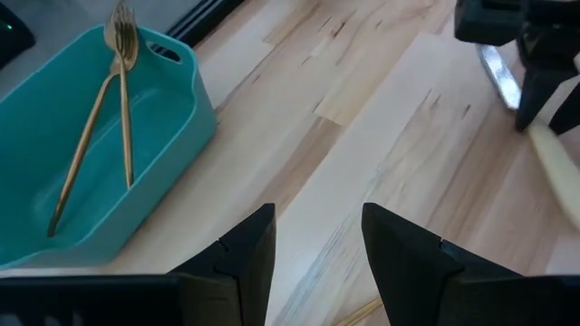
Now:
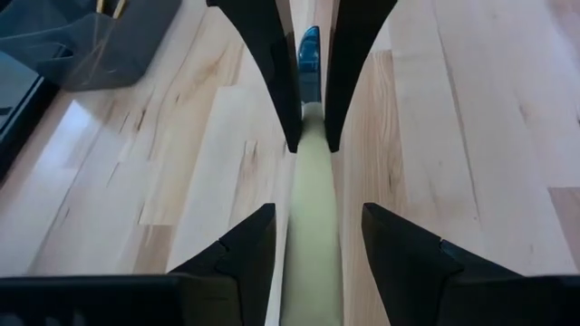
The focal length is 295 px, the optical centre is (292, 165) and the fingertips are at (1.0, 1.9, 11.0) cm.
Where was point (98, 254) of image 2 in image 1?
[271, 125]
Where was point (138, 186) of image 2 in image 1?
[321, 83]
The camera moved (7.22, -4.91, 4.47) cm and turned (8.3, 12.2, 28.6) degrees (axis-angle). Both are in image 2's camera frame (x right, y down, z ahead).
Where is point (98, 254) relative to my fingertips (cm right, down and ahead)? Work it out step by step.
Same point in image 1: (271, 125)
Lens distortion: small
Without the rotation = (271, 125) rotated by (-8.3, -12.2, -28.6) degrees = (202, 197)
Parallax in x = 202 − 98 = 104 px
Pixels from centre = 202 − 292 = -90 px
Depth = (focal length × move right − pixels from centre × move ahead) ÷ parallax = (295 × 7.22 − (-90) × 4.47) ÷ 104 = (2129.9 − (-402.3)) ÷ 104 = 2532.2 ÷ 104 = 24.3 cm
Right of the camera ≈ -16.2 cm
Down from the camera ≈ 7.5 cm
From the fingertips = (right, down, depth) − fingertips = (-16.2, 7.5, 24.3) − (1.0, 1.9, 11.0) = (-17.2, 5.6, 13.3) cm
Between the fingers? no
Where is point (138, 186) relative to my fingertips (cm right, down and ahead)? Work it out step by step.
Same point in image 1: (321, 83)
Lens distortion: small
Without the rotation = (321, 83) rotated by (-8.3, -12.2, -28.6) degrees = (229, 137)
Parallax in x = 229 − 138 = 91 px
Pixels from centre = 229 − 292 = -63 px
Depth = (focal length × move right − pixels from centre × move ahead) ÷ parallax = (295 × 7.22 − (-63) × 4.47) ÷ 91 = (2129.9 − (-281.61)) ÷ 91 = 2411.51 ÷ 91 = 26.5 cm
Right of the camera ≈ -14.0 cm
Down from the camera ≈ 1.9 cm
From the fingertips = (right, down, depth) − fingertips = (-14.0, 1.9, 26.5) − (1.0, 1.9, 11.0) = (-15.0, 0.0, 15.5) cm
Between the fingers? no
